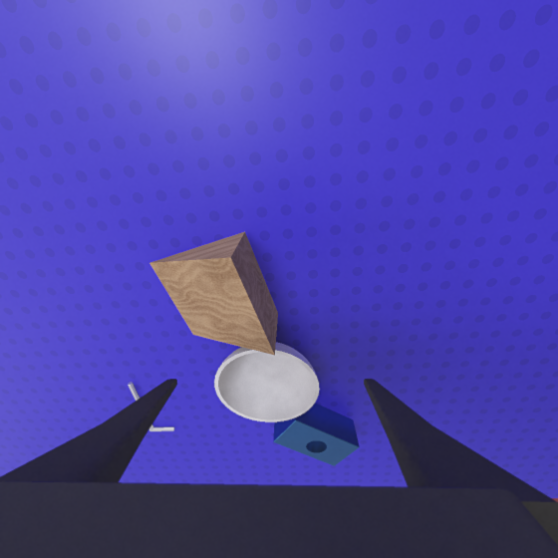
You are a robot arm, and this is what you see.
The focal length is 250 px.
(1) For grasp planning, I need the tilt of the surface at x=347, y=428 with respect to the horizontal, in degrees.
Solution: 90
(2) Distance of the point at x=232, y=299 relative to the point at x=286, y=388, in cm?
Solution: 13
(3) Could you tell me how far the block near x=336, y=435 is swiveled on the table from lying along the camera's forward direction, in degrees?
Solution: 64
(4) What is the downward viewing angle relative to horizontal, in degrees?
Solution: 63
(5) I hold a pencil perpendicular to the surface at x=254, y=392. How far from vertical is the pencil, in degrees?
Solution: 45
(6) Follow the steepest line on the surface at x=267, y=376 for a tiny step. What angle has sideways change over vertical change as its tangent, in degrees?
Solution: 90
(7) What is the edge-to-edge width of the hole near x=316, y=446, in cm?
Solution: 2
